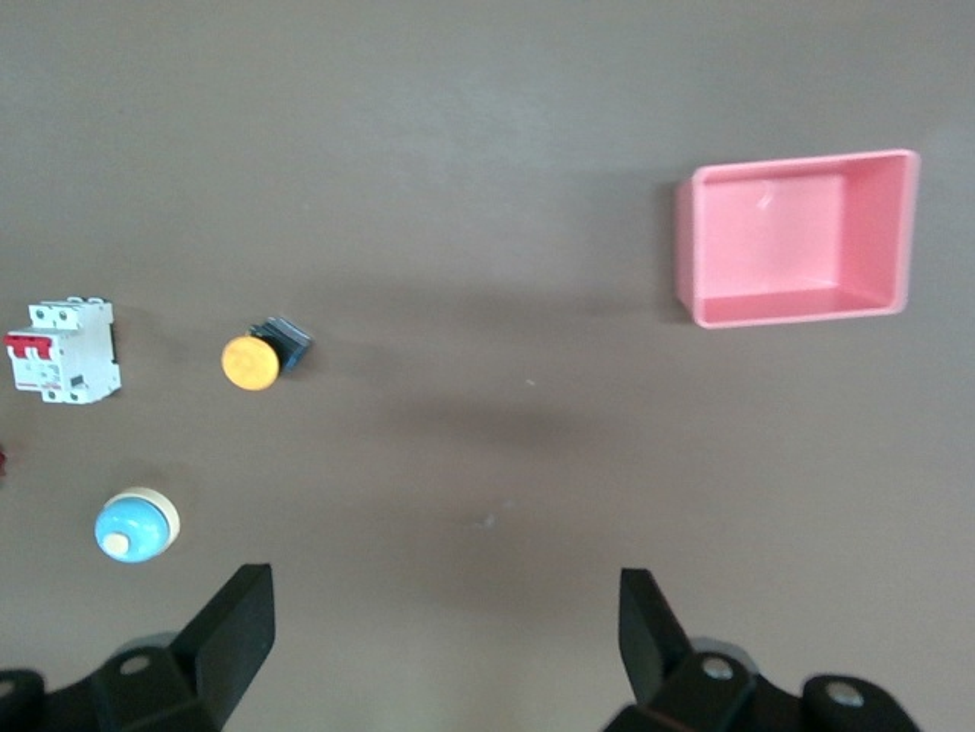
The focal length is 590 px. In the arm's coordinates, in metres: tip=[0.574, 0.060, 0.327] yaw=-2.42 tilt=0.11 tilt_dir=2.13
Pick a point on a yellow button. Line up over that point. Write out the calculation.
Yellow button: pixel (252, 365)
Where the gripper would land: (481, 348)
Offset right in the picture ≈ -0.162 m
Offset up in the picture ≈ 0.004 m
Picture right, in the arm's axes = (cos(yaw), sin(yaw)) = (cos(-2.42), sin(-2.42)) = (-0.751, -0.661)
Picture up, in the arm's axes = (-sin(yaw), cos(yaw)) = (0.661, -0.751)
Move = offset right * picture right + offset up * picture up = -0.162 * (-0.751, -0.661) + 0.004 * (0.661, -0.751) = (0.124, 0.104) m
Goal = tip + move = (0.574, 0.060) + (0.124, 0.104) = (0.698, 0.164) m
Length of the move = sqrt(0.124^2 + 0.104^2) = 0.162 m
Lined up before moving (within 0.02 m)? 0.162 >= 0.02, so no
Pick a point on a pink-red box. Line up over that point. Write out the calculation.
Pink-red box: pixel (800, 240)
Where the gripper would land: (481, 348)
Offset right in the picture ≈ 0.252 m
Offset up in the picture ≈ 0.087 m
Picture right, in the arm's axes = (cos(yaw), sin(yaw)) = (cos(-2.42), sin(-2.42)) = (-0.751, -0.661)
Picture up, in the arm's axes = (-sin(yaw), cos(yaw)) = (0.661, -0.751)
Move = offset right * picture right + offset up * picture up = 0.252 * (-0.751, -0.661) + 0.087 * (0.661, -0.751) = (-0.132, -0.232) m
Goal = tip + move = (0.574, 0.060) + (-0.132, -0.232) = (0.442, -0.172) m
Length of the move = sqrt((-0.132)^2 + (-0.232)^2) = 0.267 m
Lined up before moving (within 0.02 m)? 0.267 >= 0.02, so no
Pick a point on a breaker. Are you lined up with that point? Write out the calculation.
Breaker: pixel (63, 357)
Where the gripper would land: (481, 348)
Offset right in the picture ≈ -0.313 m
Offset up in the picture ≈ 0.006 m
Picture right, in the arm's axes = (cos(yaw), sin(yaw)) = (cos(-2.42), sin(-2.42)) = (-0.751, -0.661)
Picture up, in the arm's axes = (-sin(yaw), cos(yaw)) = (0.661, -0.751)
Move = offset right * picture right + offset up * picture up = -0.313 * (-0.751, -0.661) + 0.006 * (0.661, -0.751) = (0.239, 0.202) m
Goal = tip + move = (0.574, 0.060) + (0.239, 0.202) = (0.813, 0.262) m
Length of the move = sqrt(0.239^2 + 0.202^2) = 0.313 m
Lined up (within 0.02 m)? 0.313 >= 0.02, so no
